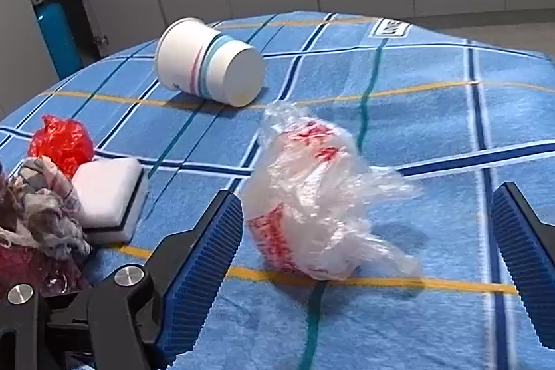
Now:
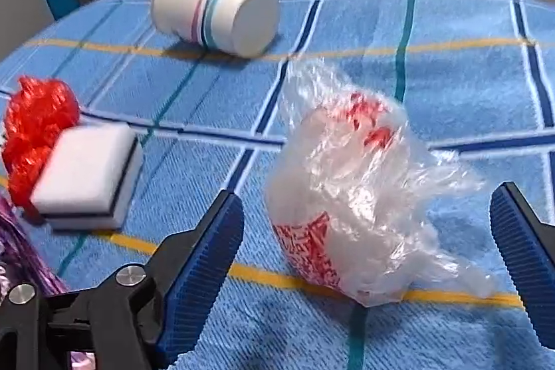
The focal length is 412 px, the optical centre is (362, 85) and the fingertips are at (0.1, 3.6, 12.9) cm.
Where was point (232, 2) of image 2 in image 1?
[224, 59]
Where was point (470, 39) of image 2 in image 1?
[424, 84]
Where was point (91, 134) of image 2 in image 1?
[104, 165]
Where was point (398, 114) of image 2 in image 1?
[344, 137]
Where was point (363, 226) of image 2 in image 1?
[307, 211]
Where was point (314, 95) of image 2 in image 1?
[284, 128]
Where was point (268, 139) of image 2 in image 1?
[254, 171]
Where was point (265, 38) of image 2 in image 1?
[253, 90]
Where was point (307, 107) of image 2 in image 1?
[276, 135]
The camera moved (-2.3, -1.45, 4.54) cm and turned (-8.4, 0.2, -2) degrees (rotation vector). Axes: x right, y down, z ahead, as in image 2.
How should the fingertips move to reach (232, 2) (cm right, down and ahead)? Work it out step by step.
Match in image 1: (224, 59)
Lens distortion: too large to triangulate
Depth ≈ 26.1 cm
Right of the camera ≈ -8.6 cm
Down from the camera ≈ -5.6 cm
From the fingertips = (right, down, depth) − fingertips = (-8.6, -5.6, 26.1) − (0.1, 3.6, 12.9) = (-8.7, -9.2, 13.2) cm
If I closed now, would that point be between the fingertips? no
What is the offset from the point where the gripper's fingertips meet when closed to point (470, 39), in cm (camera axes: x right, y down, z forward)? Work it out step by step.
Match in image 1: (424, 84)
Lens distortion: small
Without the rotation = (424, 84) rotated by (8.4, -0.2, 2) degrees = (424, 25)
Shift in x = 424 − 470 = -46 px
Pixels from centre = 424 − 362 = 62 px
Depth = (focal length × move right − pixels from centre × move ahead) ÷ shift = (412 × (-2.3) − 62 × 4.54) ÷ (-46) = (-947.6 − 281.48) ÷ (-46) = -1229.08 ÷ (-46) = 26.7 cm
Right of the camera ≈ 7.3 cm
Down from the camera ≈ -3.1 cm
From the fingertips = (right, down, depth) − fingertips = (7.3, -3.1, 26.7) − (0.1, 3.6, 12.9) = (7.2, -6.7, 13.8) cm
If I closed now, would that point be between the fingertips? no
